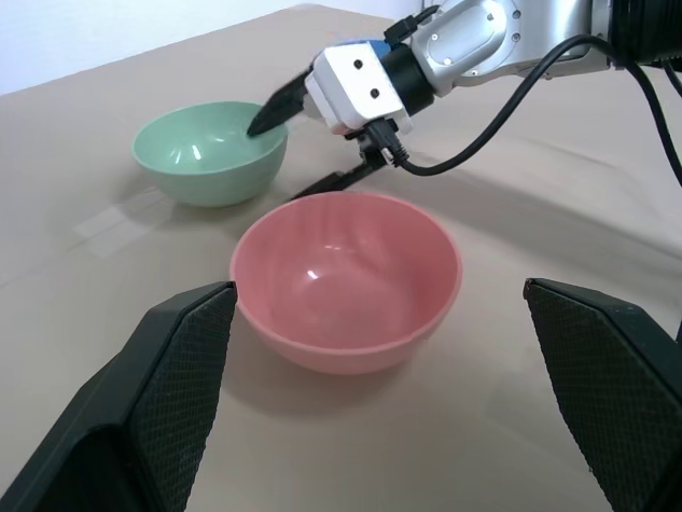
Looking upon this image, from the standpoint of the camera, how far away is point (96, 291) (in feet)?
0.983

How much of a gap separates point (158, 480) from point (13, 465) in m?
0.219

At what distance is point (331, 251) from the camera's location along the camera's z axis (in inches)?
12.07

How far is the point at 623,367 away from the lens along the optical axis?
0.222ft

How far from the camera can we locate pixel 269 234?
0.278 metres

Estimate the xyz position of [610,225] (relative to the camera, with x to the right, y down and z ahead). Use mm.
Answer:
(217, -24, 338)

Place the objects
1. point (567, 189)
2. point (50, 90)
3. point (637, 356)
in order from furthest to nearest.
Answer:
point (50, 90) > point (567, 189) > point (637, 356)

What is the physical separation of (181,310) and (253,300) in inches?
7.13

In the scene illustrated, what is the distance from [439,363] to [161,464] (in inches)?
8.11

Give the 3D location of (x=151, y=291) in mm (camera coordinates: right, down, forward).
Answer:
(-133, 25, 298)

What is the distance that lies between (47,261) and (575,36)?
0.389 meters

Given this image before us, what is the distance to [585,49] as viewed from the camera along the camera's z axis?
0.800 ft

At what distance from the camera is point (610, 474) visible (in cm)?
7.0

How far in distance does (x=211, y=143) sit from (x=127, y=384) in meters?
0.382

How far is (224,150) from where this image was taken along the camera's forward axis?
1.343ft

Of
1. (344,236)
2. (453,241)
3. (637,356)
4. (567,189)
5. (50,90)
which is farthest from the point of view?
(50,90)

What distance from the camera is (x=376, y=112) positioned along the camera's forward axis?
25.4 centimetres

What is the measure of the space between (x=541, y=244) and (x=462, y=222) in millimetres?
61

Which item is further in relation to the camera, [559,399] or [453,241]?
[453,241]

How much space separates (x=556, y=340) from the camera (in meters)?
0.088

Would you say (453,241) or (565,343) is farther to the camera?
(453,241)

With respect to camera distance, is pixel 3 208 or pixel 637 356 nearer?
pixel 637 356

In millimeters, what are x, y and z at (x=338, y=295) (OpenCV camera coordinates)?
(-1, 27, 285)
